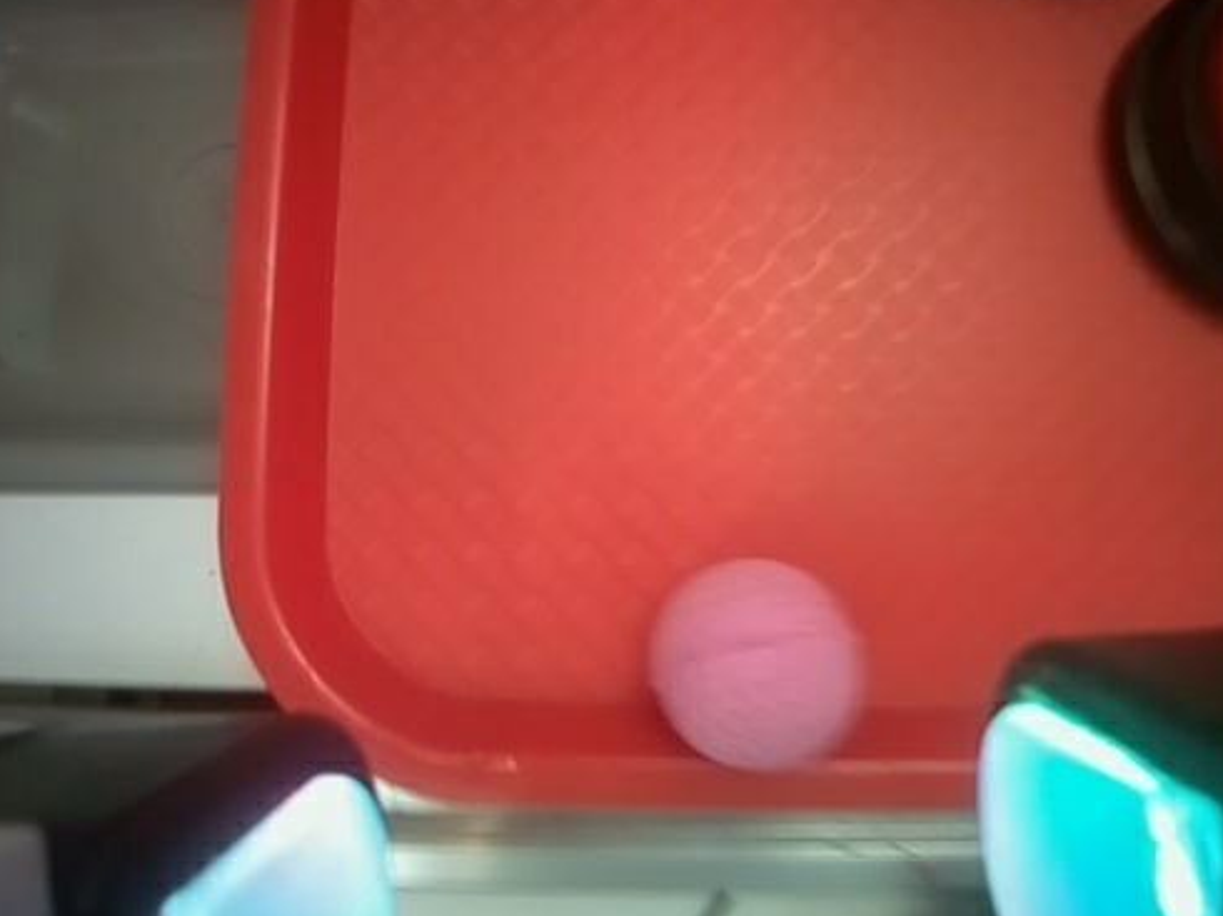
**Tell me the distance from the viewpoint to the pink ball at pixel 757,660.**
Around 16 cm.

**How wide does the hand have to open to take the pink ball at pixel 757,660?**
That'd be about 4 cm.

